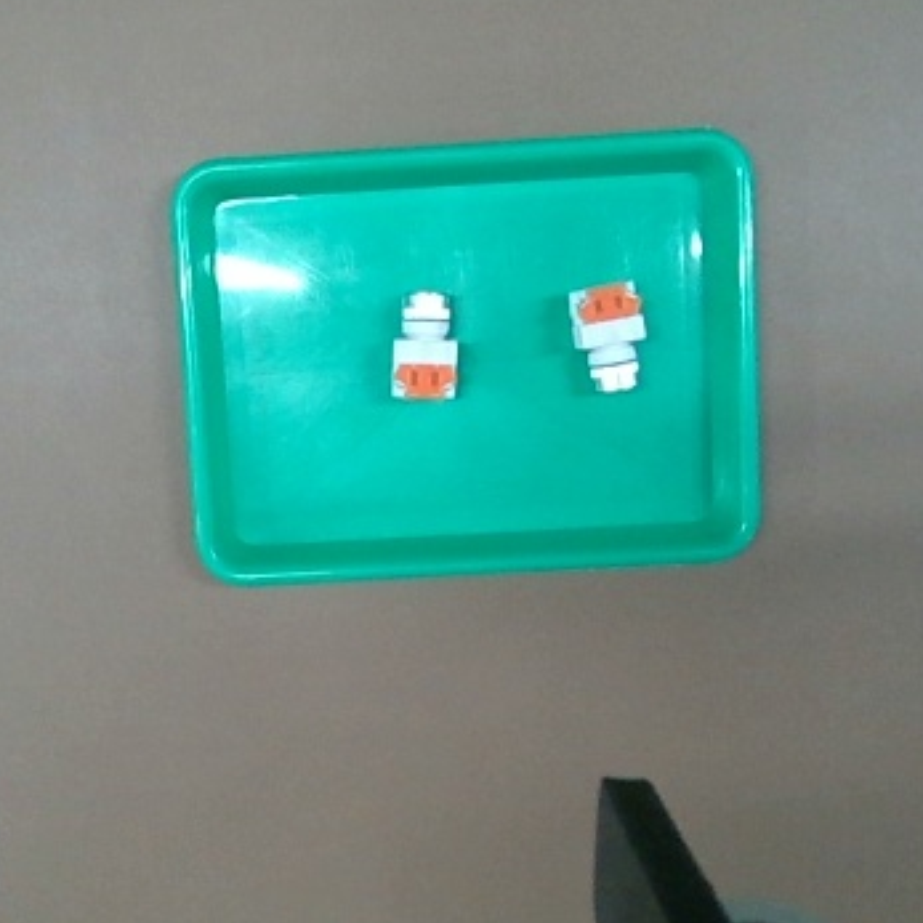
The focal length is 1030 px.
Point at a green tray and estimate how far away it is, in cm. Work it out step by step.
Pixel: (325, 477)
Edge pixels: (185, 373), (756, 343)
Apparent size = √((756 - 185)² + (373 - 343)²) = 572 px
True size ≈ 33.6 cm
Distance = focal length · true size / apparent size = 1030 · 33.6 / 572 = 60.5 cm
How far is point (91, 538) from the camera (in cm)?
64.6
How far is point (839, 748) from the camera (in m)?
0.649
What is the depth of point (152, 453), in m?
0.640
